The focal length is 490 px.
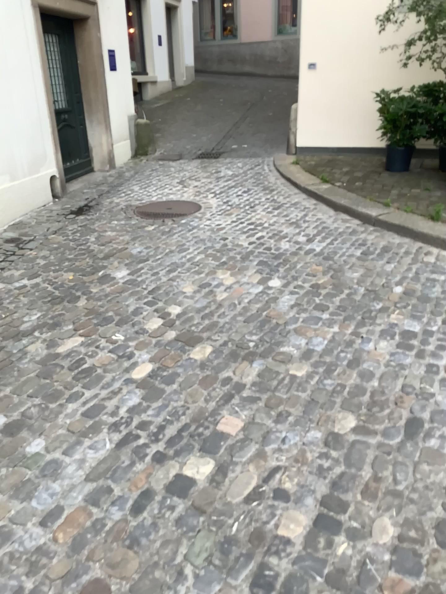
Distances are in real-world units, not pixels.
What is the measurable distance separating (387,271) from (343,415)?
1.71m

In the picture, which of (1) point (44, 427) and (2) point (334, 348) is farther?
(2) point (334, 348)

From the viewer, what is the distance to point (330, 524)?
1626 millimetres

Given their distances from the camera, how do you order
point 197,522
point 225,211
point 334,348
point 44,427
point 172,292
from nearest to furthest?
point 197,522 → point 44,427 → point 334,348 → point 172,292 → point 225,211

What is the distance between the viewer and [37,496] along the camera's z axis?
69.6 inches

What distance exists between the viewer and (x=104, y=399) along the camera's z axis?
89.4 inches

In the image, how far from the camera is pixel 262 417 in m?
2.12

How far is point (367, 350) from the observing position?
8.44ft

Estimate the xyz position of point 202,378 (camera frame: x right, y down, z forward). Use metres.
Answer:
(-0.10, 0.43, 2.39)

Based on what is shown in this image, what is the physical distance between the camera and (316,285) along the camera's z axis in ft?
10.9

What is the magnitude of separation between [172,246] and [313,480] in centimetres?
266

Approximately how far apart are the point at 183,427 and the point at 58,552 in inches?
26.7

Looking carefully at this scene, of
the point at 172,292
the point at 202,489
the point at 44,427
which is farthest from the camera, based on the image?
the point at 172,292

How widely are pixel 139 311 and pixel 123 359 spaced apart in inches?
21.6

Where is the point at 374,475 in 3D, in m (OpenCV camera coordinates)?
(0.56, 0.69, 1.80)

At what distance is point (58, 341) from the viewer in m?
2.77

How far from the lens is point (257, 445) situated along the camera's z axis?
1965 millimetres

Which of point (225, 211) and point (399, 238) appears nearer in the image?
point (399, 238)

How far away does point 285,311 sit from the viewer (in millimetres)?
3006

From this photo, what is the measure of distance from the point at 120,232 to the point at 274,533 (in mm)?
3405

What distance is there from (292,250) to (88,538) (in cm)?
277

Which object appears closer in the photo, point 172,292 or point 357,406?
point 357,406

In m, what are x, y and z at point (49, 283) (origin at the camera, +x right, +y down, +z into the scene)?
(-1.26, -0.05, 3.54)
